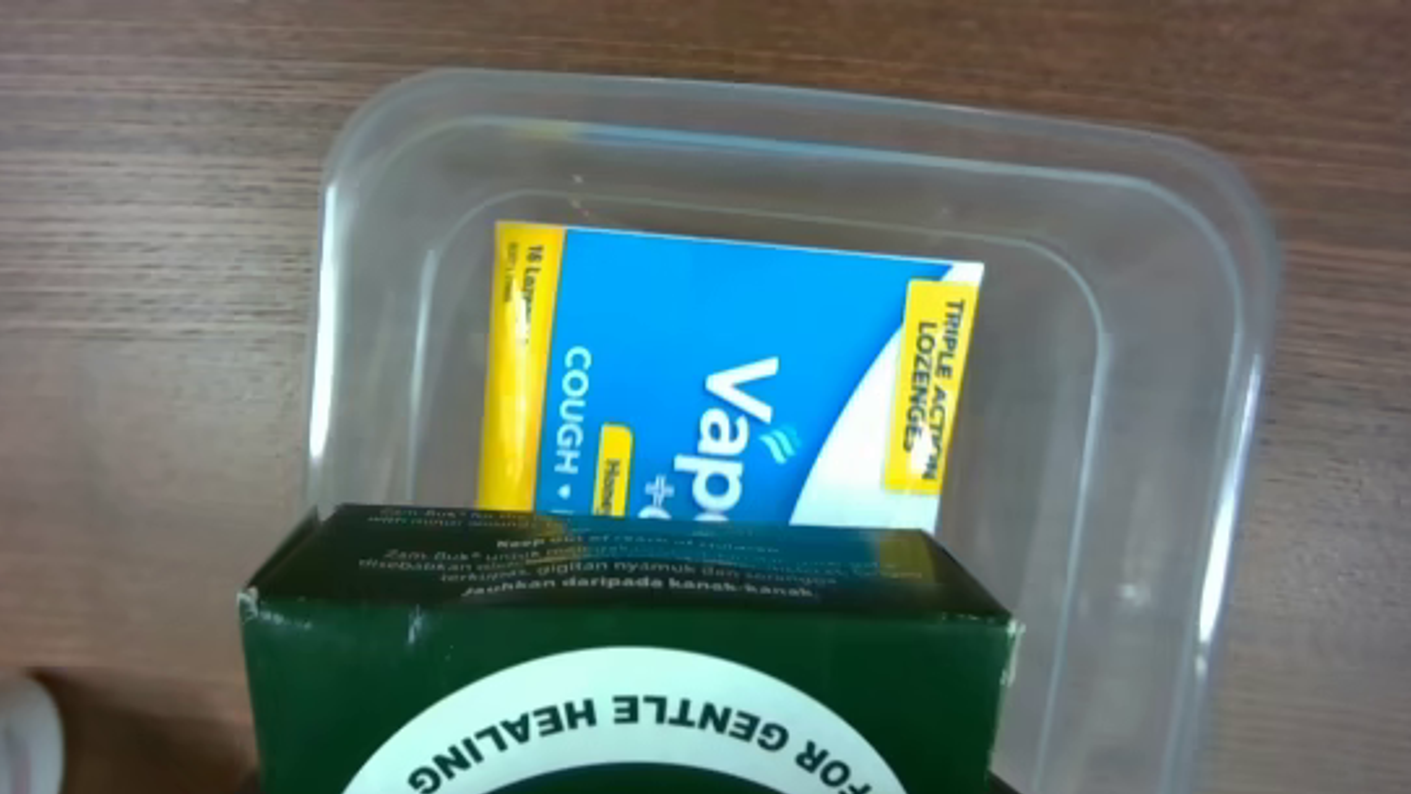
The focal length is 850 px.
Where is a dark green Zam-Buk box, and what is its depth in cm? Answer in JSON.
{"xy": [626, 727], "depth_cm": 7.3}
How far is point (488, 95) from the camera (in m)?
0.214
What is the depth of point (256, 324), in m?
0.222
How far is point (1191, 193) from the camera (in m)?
0.208
